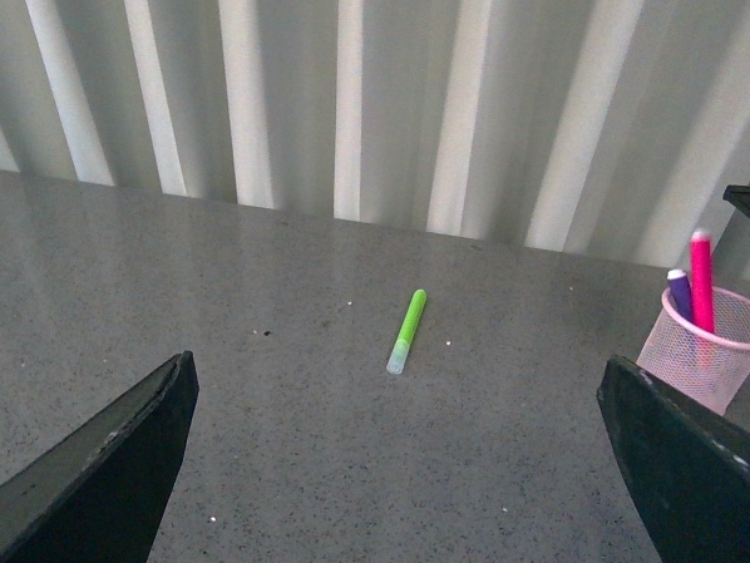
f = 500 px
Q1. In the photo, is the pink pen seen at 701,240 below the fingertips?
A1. No.

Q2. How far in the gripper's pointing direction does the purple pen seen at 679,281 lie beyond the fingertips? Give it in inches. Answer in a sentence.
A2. The axial distance from the jaws to the purple pen seen at 679,281 is 11.7 in.

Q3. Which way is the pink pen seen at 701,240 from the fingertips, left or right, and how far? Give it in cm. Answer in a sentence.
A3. The left-right offset of the pink pen seen at 701,240 with respect to the end effector is 27.5 cm right.

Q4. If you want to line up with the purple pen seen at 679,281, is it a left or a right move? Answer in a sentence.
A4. To reach the purple pen seen at 679,281, the hand has to go right.

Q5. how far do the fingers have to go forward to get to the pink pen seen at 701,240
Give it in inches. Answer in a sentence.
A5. Looking down the gripper's axis, the fingertips are behind the pink pen seen at 701,240 by 10.9 in.

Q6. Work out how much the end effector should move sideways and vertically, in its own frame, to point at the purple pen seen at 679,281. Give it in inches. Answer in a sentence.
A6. The alignment correction needed for the purple pen seen at 679,281 in the tool frame is 11.2 in right and 6.3 in down.

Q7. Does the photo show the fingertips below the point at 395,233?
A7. Yes.

